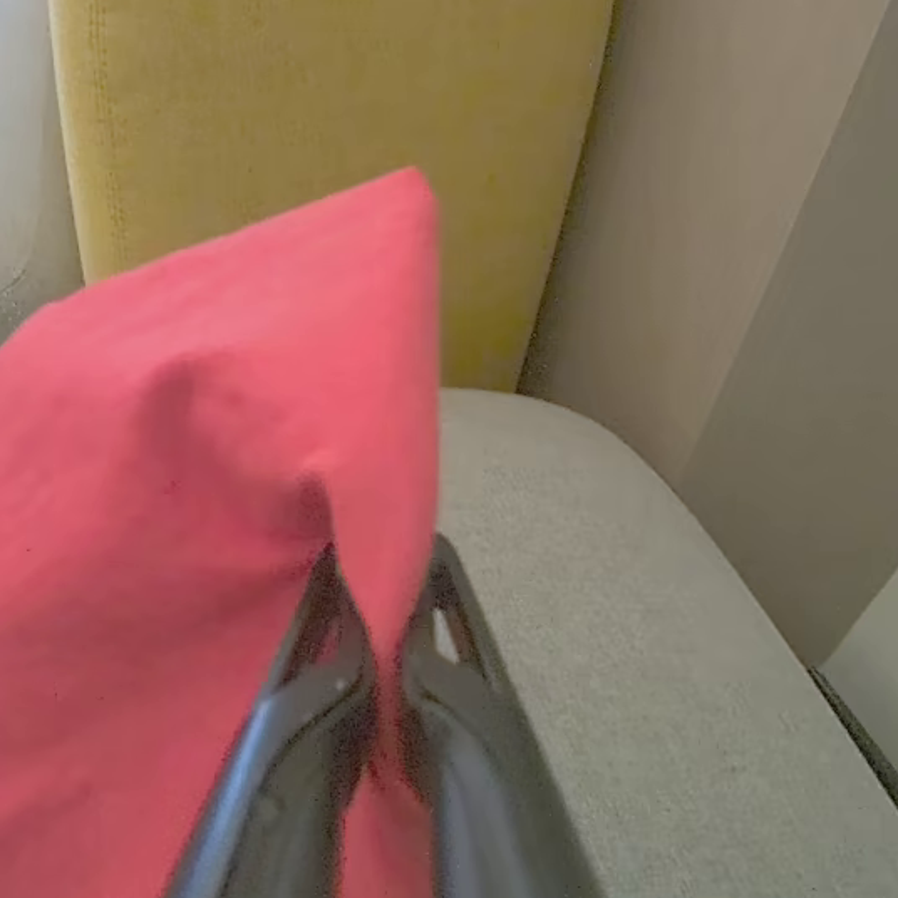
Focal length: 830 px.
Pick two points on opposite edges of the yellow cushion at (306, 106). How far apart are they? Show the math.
True size ≈ 29.8 cm
Edge pixels: (61, 106), (588, 106)
Apparent size = 588 - 61 = 527 px
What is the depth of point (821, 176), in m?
0.361
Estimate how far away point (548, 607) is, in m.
0.340
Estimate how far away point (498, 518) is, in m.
0.383
